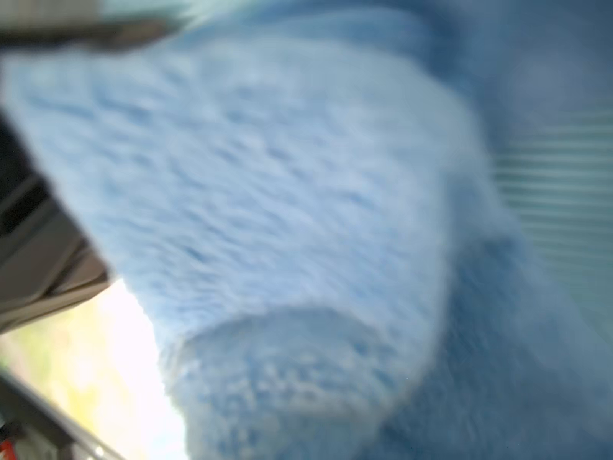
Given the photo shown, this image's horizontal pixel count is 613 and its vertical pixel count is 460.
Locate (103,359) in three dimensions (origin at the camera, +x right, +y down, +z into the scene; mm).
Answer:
(-116, 69, 137)

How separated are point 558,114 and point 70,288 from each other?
143 millimetres

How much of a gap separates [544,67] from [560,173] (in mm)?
21

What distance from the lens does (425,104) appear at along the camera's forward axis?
0.070 metres

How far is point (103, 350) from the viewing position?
0.135 m

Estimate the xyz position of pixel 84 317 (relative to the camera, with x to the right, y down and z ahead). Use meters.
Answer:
(-0.125, 0.045, 0.134)

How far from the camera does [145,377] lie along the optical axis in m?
0.128

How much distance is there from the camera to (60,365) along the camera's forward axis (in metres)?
0.156

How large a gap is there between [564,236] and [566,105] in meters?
0.027

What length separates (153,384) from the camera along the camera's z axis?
0.127 meters

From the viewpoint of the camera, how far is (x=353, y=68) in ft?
0.222

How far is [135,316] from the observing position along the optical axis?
12.0 centimetres

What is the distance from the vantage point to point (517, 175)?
0.067 meters

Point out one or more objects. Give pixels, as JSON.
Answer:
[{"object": "cloth", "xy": [259, 199]}]

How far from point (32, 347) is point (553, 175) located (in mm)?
280
